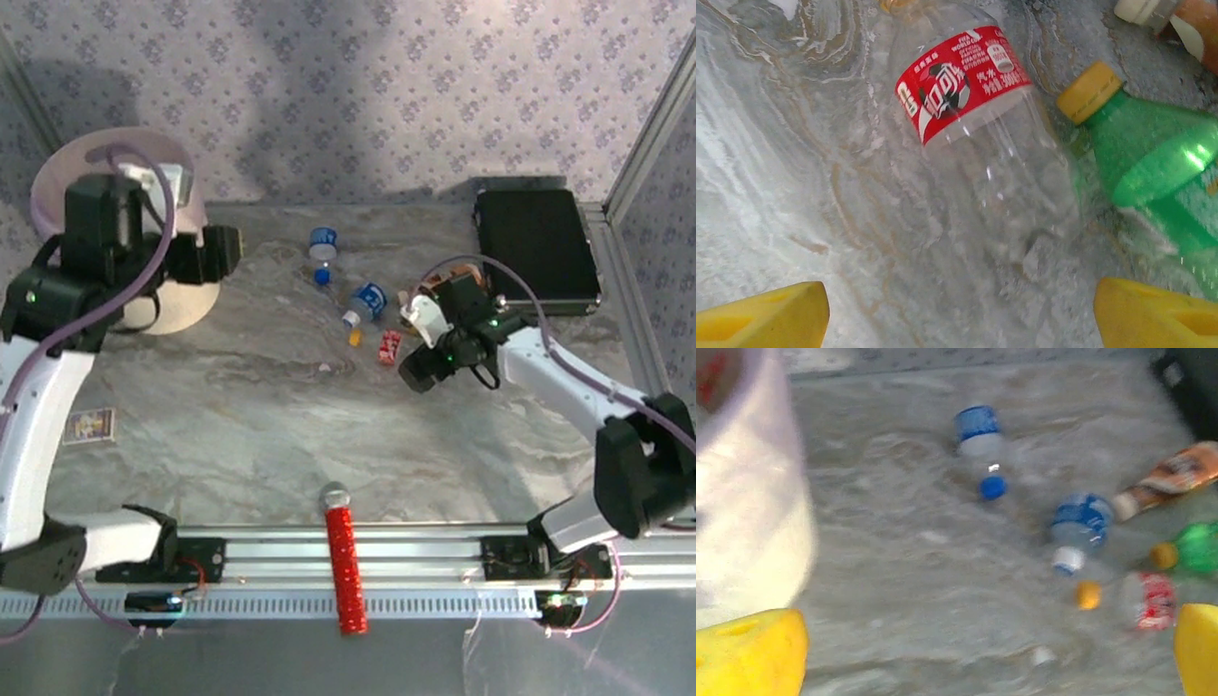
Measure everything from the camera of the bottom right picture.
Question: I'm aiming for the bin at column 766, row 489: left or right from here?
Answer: Pretty sure it's left.

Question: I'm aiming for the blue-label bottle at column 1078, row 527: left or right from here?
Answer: Pretty sure it's right.

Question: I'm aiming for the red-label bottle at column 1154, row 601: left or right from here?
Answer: Pretty sure it's right.

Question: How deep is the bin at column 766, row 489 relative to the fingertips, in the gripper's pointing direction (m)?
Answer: Around 0.16 m forward.

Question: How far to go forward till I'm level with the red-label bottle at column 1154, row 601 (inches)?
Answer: 11 in or so.

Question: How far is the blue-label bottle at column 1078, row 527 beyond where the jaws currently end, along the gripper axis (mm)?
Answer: About 346 mm, forward only.

